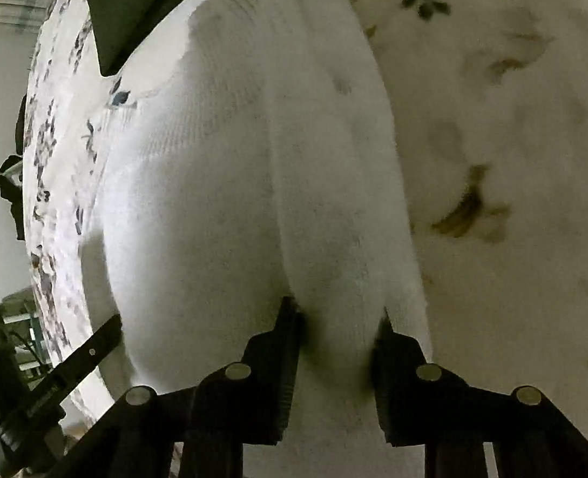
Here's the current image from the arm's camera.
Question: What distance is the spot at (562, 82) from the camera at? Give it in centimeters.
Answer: It's roughly 9.0 cm from the lens.

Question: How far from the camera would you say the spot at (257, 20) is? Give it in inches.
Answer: 5.0 in.

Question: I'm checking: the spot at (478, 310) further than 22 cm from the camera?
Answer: no

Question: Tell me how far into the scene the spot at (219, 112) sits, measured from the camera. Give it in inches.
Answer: 5.9 in or so.

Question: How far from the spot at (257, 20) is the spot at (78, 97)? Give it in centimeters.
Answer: Around 40.7 cm.

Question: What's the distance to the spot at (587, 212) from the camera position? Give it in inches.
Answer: 3.6 in.

